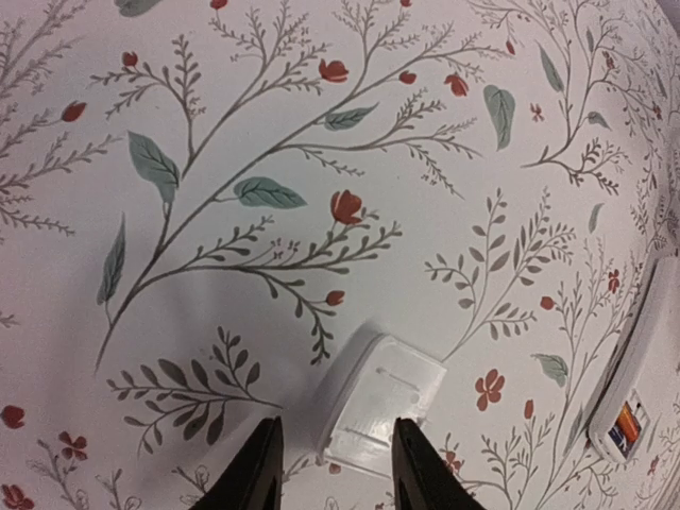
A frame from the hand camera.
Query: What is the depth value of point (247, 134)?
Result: 115 millimeters
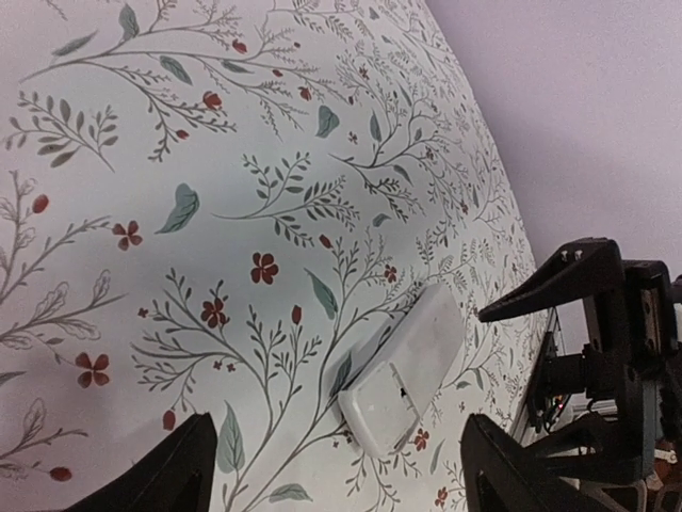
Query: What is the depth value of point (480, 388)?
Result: 314 millimeters
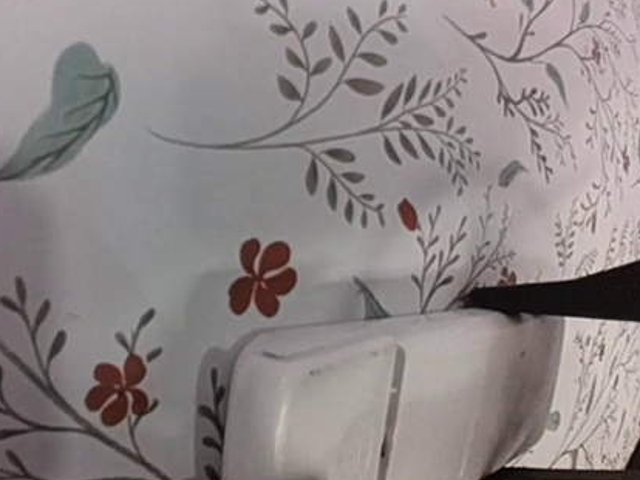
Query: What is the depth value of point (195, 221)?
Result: 93 millimeters
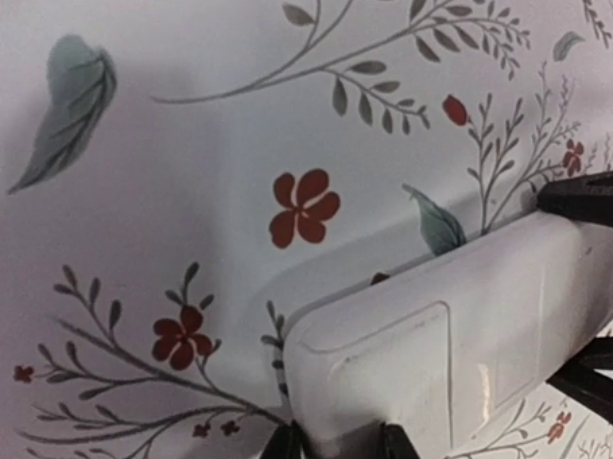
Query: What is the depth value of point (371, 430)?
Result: 91 millimeters
